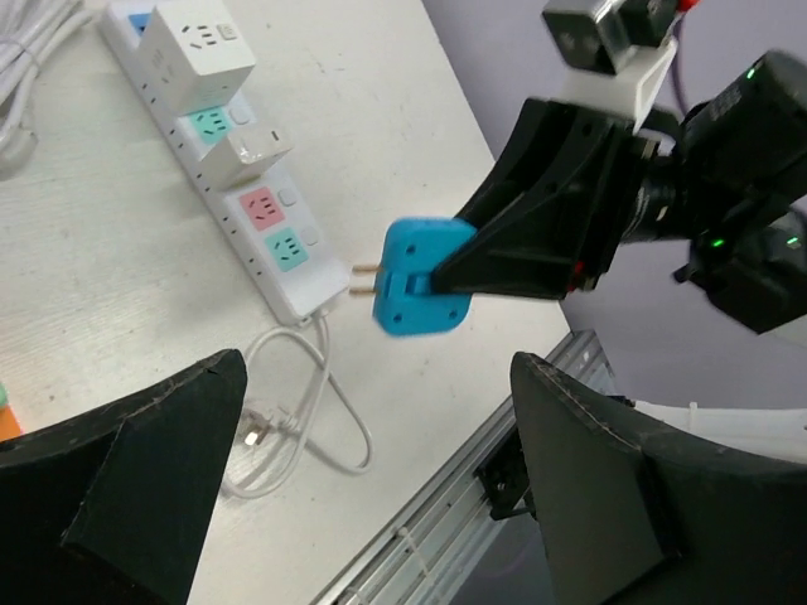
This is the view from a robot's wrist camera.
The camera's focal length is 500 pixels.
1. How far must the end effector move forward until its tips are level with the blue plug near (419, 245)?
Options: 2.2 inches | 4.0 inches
4.0 inches
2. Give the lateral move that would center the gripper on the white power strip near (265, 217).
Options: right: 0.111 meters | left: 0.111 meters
left: 0.111 meters
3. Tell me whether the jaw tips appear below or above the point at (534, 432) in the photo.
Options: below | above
above
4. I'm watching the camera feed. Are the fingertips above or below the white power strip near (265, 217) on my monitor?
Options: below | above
below
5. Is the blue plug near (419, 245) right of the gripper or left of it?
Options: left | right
right
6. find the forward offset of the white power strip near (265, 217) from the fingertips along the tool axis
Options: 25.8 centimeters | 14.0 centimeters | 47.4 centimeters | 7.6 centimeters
25.8 centimeters
